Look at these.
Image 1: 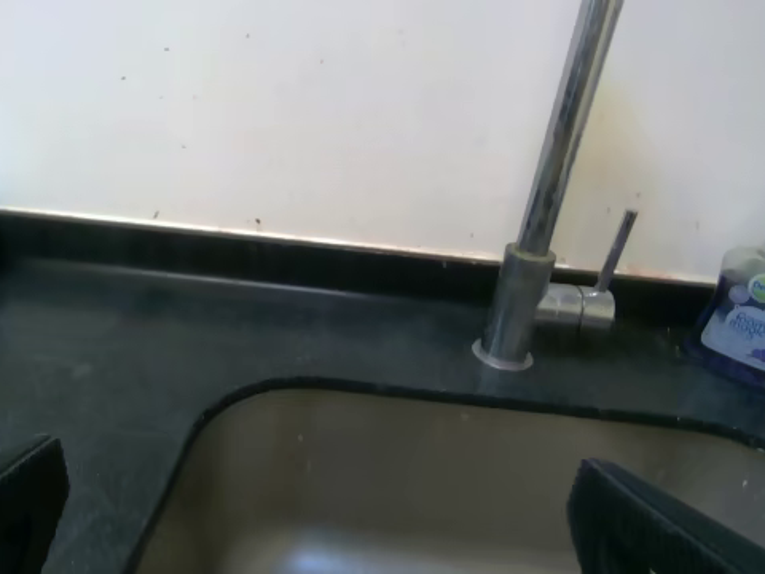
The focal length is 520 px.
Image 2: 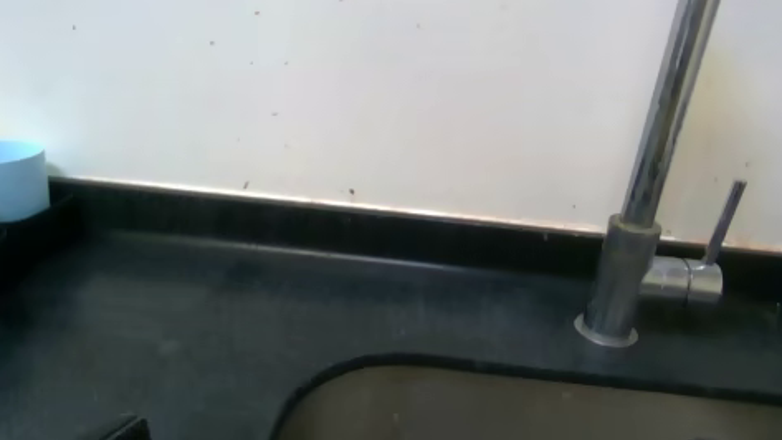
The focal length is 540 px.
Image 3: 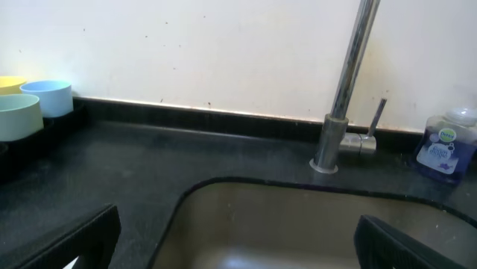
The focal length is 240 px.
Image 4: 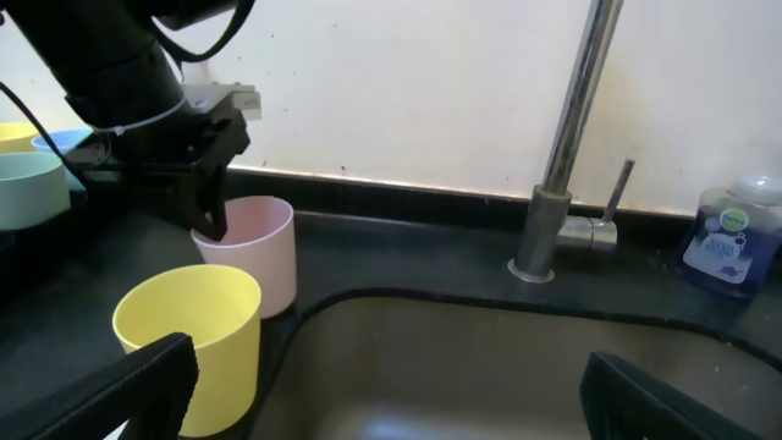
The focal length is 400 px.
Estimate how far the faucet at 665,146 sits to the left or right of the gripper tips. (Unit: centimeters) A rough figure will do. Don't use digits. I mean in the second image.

Right by sixteen centimetres.

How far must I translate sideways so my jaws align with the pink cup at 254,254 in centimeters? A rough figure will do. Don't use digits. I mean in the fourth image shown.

Left by ten centimetres.

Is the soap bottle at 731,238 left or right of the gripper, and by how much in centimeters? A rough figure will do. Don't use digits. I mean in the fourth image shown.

Right by thirty-two centimetres.

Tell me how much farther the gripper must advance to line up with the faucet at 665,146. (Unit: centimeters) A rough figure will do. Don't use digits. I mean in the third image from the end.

Twenty-seven centimetres.

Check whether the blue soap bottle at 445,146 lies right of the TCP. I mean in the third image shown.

Yes.

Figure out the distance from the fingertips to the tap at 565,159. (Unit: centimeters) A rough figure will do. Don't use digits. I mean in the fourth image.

Thirty-one centimetres.

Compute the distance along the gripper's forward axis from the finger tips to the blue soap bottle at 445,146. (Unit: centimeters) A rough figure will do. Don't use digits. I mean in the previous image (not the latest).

Twenty-six centimetres.

